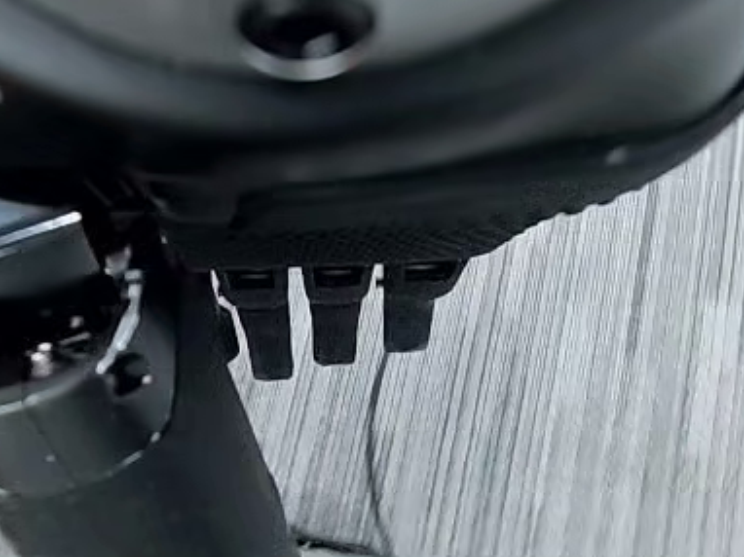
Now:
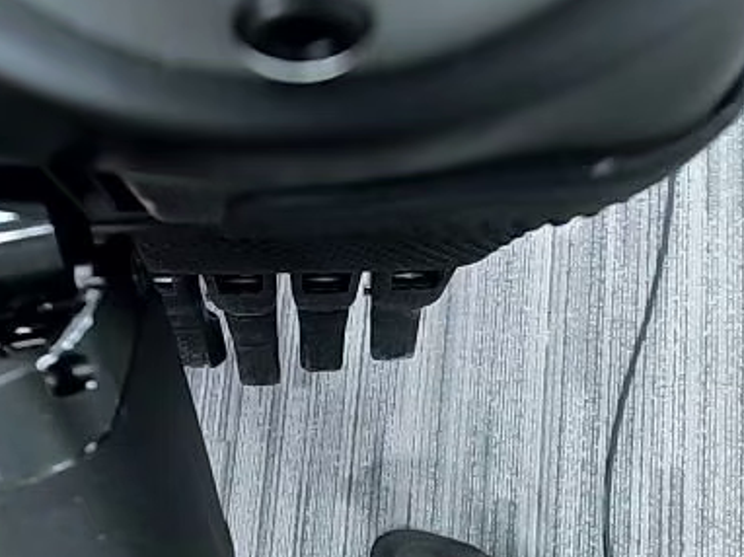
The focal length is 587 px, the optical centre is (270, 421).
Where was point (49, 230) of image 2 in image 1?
moved
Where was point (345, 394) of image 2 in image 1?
hidden
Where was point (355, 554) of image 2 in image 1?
hidden
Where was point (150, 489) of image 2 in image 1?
on the gripper
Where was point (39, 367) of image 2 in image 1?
moved
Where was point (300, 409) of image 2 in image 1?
hidden
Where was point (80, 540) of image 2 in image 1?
on the gripper
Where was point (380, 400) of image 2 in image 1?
hidden
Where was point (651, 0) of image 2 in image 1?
on the gripper
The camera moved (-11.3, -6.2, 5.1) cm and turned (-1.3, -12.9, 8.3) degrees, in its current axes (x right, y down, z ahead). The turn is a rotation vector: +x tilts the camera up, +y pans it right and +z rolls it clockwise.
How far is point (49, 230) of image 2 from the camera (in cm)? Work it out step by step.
In image 1: it moved, so can't triangulate
Depth by eye ≈ 5.8 cm
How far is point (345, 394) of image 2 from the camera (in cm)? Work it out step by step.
In image 1: hidden, so can't triangulate
Depth by eye ≈ 62.1 cm
